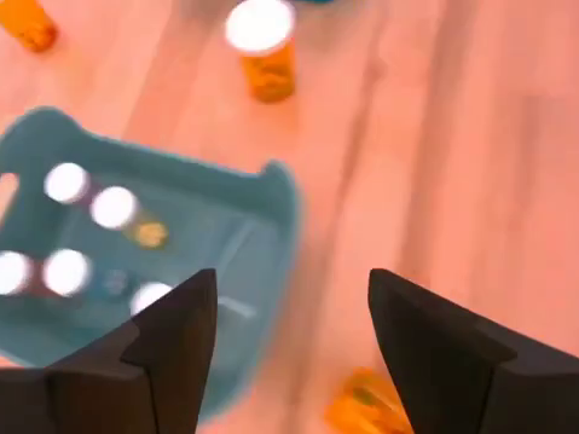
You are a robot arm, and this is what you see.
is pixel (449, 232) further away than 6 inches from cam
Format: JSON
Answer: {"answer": true}
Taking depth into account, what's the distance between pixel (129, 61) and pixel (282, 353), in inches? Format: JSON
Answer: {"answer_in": 11}
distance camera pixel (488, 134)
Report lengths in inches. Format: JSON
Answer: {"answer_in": 11}
